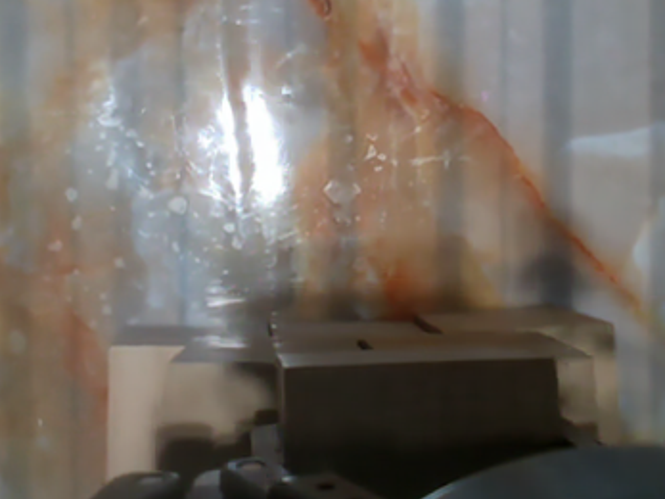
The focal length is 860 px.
depth from camera for the spot at (112, 114)
35.6cm
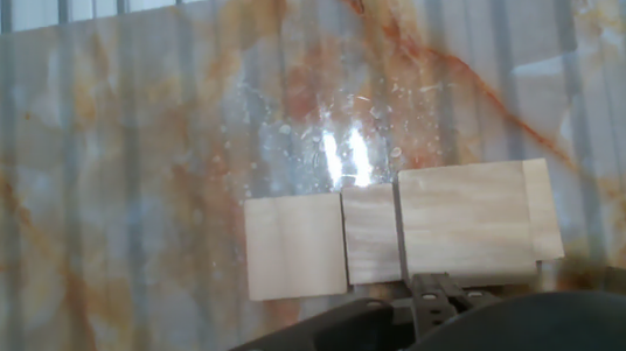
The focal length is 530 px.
depth from camera for the spot at (118, 124)
39.4cm
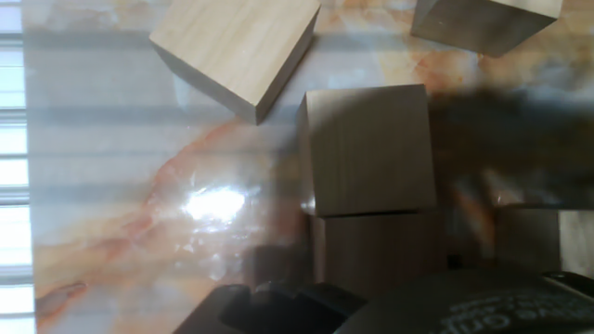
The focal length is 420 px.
depth from camera for the spot at (242, 41)
19.9cm
